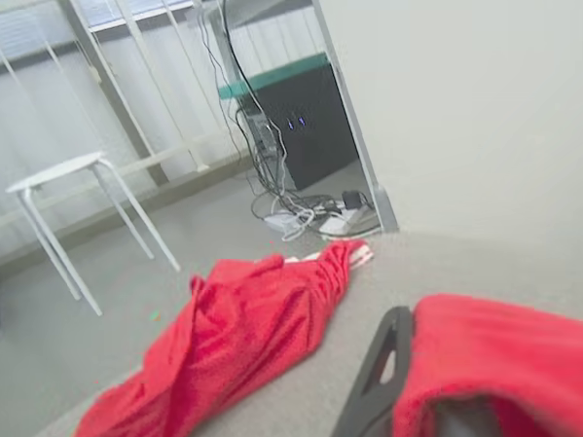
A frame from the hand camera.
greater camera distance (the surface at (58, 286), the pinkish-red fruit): can't see any pinkish-red fruit
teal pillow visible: NO
